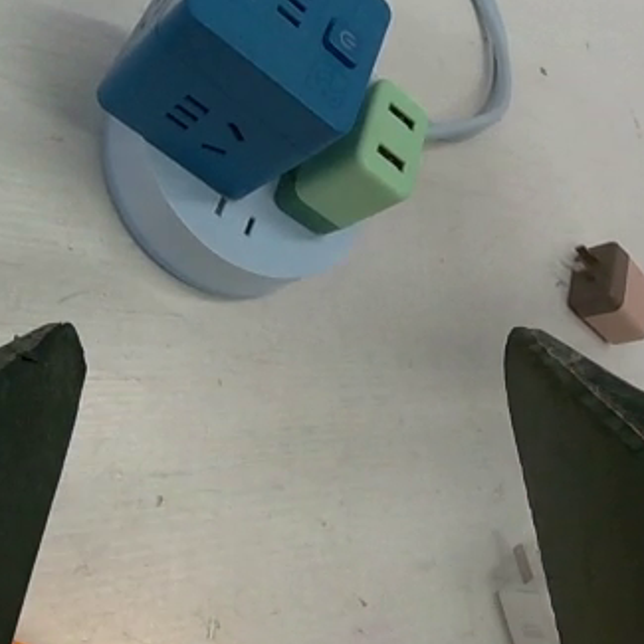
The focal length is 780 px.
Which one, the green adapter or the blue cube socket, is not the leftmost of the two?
the green adapter
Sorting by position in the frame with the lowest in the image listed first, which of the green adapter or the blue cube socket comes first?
the green adapter
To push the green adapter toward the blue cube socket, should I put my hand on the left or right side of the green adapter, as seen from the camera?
right
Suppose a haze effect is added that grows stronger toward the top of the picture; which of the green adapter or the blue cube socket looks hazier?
the blue cube socket
